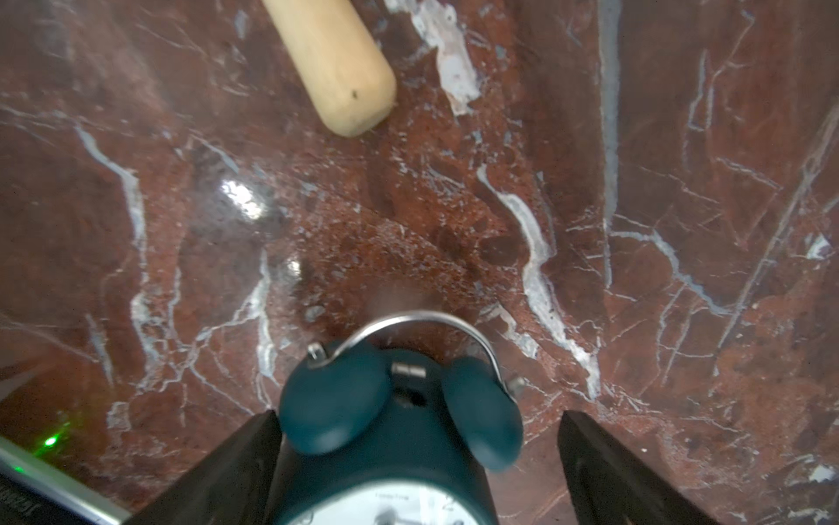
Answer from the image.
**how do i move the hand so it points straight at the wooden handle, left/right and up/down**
left by 0.018 metres; up by 0.095 metres

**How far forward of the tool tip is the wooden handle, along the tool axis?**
0.021 metres

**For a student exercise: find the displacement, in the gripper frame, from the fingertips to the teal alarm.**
left by 0.006 metres; up by 0.004 metres; back by 0.003 metres

